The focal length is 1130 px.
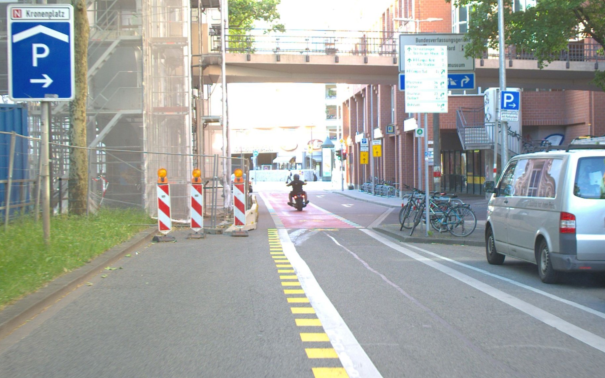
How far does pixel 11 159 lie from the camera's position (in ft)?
79.5

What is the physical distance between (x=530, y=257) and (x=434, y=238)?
8.03 meters

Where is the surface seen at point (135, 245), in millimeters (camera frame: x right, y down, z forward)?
(-3221, 1091, 21841)

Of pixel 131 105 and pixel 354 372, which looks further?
pixel 131 105

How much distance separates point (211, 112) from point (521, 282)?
22037mm

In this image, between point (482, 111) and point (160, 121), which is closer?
point (160, 121)

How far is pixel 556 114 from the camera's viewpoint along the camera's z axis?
178 feet

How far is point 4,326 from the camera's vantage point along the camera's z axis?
10360 millimetres

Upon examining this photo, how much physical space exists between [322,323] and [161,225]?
18705 millimetres

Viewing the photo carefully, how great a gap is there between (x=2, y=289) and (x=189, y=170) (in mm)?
20293

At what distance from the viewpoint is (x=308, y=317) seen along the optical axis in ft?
39.7

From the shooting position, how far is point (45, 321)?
37.8 ft

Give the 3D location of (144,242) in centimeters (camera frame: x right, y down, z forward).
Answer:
(-319, 107, 2283)

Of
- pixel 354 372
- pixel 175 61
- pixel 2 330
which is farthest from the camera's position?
pixel 175 61

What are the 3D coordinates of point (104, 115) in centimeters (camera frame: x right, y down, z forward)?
(-573, -212, 3274)

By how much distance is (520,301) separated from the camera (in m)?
13.6

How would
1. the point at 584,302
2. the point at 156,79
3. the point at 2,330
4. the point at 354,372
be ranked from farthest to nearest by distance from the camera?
the point at 156,79
the point at 584,302
the point at 2,330
the point at 354,372

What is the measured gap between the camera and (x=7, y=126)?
2419 cm

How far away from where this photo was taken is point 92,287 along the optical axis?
1486cm

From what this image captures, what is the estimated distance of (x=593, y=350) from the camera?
10011 millimetres

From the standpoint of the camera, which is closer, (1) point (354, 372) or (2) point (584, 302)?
(1) point (354, 372)

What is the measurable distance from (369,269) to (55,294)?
6290mm

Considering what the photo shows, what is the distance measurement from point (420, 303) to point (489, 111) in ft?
146
